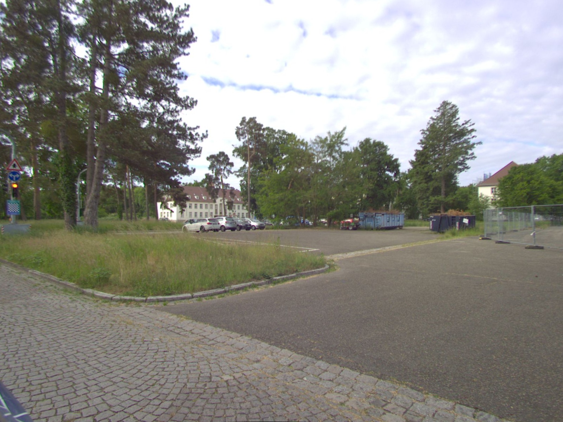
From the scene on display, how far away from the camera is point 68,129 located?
2186 cm

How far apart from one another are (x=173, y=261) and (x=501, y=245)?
1701 centimetres

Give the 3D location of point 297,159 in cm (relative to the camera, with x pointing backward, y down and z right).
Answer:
(-3861, -546, 171)

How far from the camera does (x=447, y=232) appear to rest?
95.0ft

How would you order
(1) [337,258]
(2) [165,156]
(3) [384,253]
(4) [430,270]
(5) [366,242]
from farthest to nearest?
(2) [165,156] > (5) [366,242] > (3) [384,253] > (1) [337,258] > (4) [430,270]

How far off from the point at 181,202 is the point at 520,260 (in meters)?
46.7

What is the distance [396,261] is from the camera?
12038 mm

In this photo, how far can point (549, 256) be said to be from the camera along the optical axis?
1334cm

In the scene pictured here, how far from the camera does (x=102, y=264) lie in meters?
8.36

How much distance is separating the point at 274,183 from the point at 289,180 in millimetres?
1937

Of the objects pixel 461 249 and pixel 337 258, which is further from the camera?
pixel 461 249

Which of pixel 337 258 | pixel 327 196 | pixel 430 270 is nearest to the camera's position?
pixel 430 270

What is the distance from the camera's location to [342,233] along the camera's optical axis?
95.4 feet

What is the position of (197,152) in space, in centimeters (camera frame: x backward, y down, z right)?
(-2758, -452, -661)

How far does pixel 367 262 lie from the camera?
472 inches

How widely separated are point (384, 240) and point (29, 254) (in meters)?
18.5

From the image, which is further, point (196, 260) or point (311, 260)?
point (311, 260)

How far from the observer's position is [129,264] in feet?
29.3

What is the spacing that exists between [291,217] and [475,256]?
26.5 metres

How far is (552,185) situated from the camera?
253ft

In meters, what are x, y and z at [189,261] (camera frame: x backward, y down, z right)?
(-8.19, 1.15, -2.16)

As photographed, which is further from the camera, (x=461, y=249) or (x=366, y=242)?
(x=366, y=242)

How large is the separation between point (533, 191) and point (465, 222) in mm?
47418
